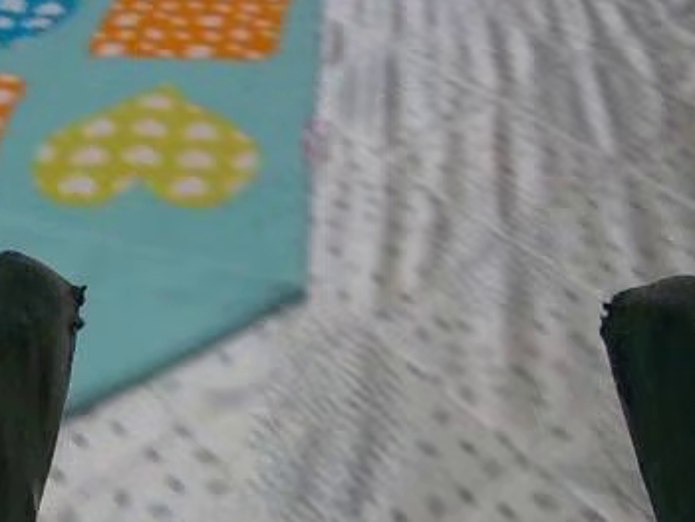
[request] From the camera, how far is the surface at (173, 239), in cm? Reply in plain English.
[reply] In this image, the depth of the surface at (173, 239) is roughly 40 cm.
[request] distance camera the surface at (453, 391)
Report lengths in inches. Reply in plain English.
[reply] Seen from the camera, the surface at (453, 391) lies at a depth of 14 in.
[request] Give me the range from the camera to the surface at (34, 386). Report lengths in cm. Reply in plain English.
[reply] Along the camera's viewing axis, the surface at (34, 386) is 8 cm out.
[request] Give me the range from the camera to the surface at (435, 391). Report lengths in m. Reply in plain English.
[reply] From the viewpoint of this photo, the surface at (435, 391) is 0.35 m away.
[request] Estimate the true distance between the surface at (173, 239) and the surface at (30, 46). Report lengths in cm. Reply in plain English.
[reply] Measured point to point, the surface at (173, 239) and the surface at (30, 46) are 23 cm apart.
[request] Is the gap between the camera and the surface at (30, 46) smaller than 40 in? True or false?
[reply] True
